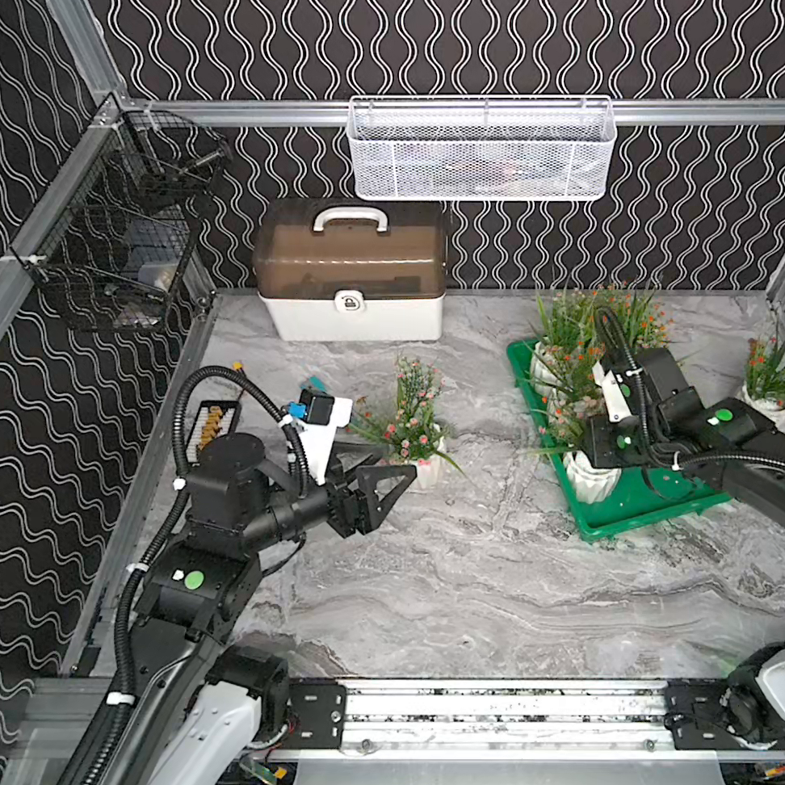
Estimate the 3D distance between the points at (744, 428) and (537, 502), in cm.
43.4
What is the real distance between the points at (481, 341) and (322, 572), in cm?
50.1
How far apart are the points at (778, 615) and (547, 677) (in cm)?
33.6
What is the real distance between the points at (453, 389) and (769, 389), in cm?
52.6
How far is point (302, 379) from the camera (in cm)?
109.2
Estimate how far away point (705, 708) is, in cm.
75.3
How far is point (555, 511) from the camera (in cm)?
93.8
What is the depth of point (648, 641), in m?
0.821
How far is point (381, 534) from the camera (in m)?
0.914
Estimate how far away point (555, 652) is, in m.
0.811
